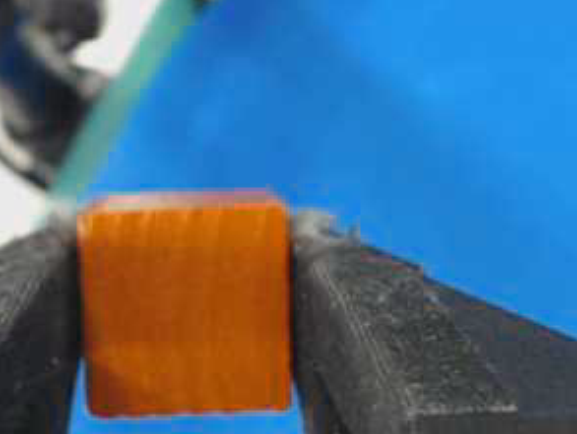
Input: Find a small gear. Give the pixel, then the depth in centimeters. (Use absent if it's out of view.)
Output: absent
Input: depth from camera for the block at [184, 302]
Measure in centimeters. Number only. (Use absent if it's out of view.)
Output: 15.4
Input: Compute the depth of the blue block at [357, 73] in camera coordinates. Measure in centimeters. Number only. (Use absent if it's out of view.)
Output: absent
